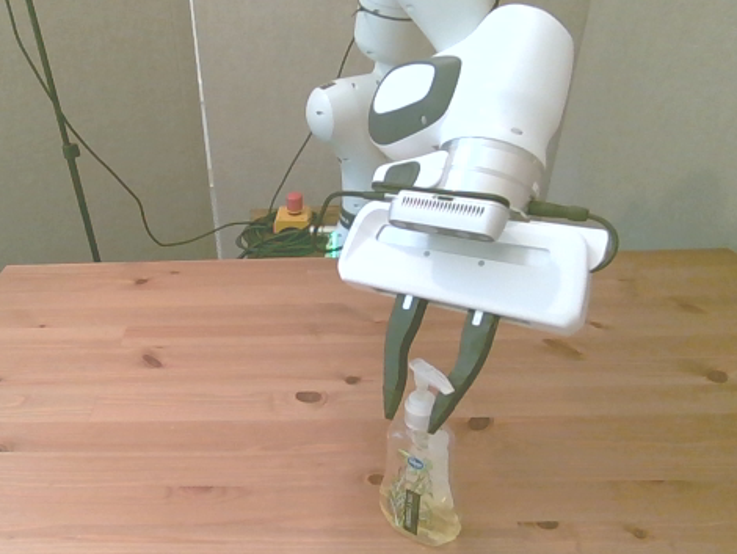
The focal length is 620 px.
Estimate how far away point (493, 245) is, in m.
0.47
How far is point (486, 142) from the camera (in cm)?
47.0
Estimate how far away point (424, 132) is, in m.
0.53
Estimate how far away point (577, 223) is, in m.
0.46
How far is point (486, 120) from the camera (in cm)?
47.8
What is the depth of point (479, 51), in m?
0.50
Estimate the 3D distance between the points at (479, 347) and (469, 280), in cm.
5.3
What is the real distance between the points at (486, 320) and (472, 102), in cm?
17.4
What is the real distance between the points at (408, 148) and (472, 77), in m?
0.08
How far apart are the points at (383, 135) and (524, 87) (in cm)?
12.4
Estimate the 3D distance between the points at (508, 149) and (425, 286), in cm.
12.0
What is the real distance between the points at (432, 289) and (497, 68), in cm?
17.9
